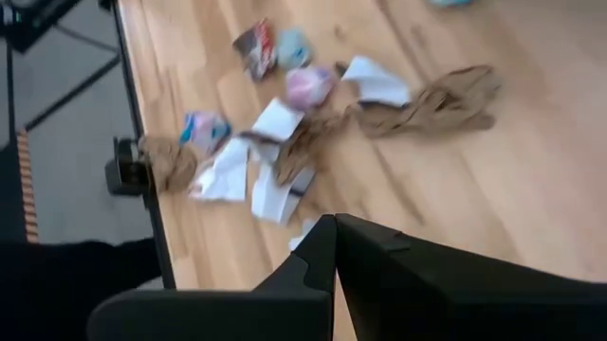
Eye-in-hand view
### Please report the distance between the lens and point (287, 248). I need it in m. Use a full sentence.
Seen from the camera, point (287, 248) lies at a depth of 0.336 m.

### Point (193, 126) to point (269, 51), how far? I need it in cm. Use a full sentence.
The Euclidean distance from point (193, 126) to point (269, 51) measures 13.0 cm.

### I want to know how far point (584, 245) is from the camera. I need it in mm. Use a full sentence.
The distance from the camera to point (584, 245) is 237 mm.

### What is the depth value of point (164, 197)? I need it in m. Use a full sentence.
From where the picture was taken, point (164, 197) is about 0.420 m away.

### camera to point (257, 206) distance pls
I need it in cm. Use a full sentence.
From where the picture was taken, point (257, 206) is about 33.9 cm away.

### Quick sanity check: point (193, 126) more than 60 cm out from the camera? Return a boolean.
False

